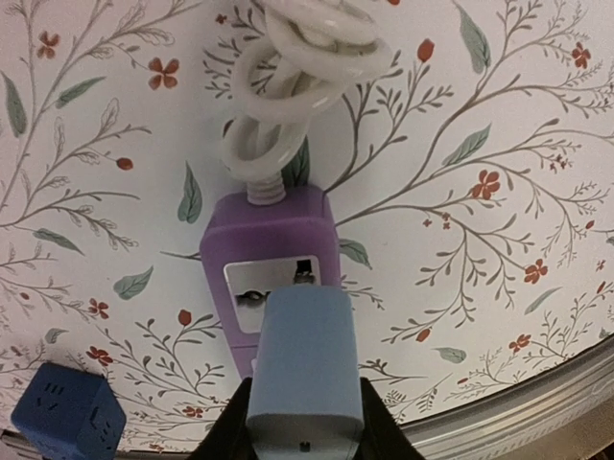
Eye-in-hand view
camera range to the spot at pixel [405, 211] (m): 0.139
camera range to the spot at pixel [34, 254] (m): 0.142
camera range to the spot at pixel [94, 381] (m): 0.178
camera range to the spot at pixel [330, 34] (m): 0.075
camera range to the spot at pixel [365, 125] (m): 0.123
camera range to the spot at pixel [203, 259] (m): 0.110
